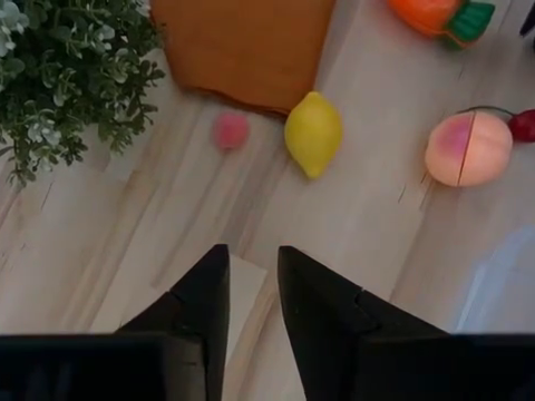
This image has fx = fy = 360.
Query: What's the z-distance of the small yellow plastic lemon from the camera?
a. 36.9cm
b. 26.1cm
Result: b. 26.1cm
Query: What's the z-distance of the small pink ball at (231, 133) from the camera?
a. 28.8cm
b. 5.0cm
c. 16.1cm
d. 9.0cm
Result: a. 28.8cm
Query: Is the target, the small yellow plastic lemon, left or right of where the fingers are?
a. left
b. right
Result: b. right
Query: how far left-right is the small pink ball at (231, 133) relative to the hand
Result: left 0.3cm
